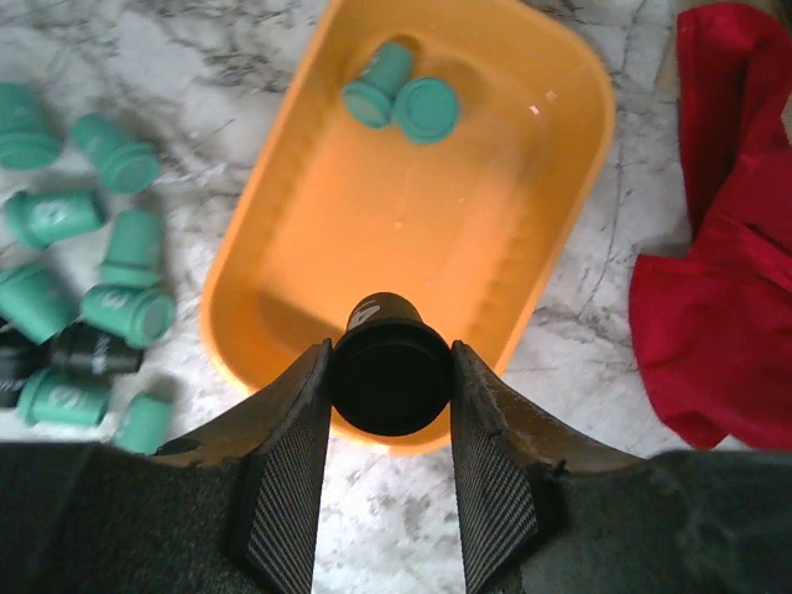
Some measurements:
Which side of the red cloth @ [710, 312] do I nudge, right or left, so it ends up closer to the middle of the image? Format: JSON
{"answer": "right"}
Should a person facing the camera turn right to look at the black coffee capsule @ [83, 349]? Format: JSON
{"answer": "yes"}
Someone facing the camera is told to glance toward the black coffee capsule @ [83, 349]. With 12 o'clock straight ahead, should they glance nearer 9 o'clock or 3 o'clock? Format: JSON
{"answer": "3 o'clock"}
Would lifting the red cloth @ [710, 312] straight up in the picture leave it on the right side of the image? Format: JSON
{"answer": "yes"}
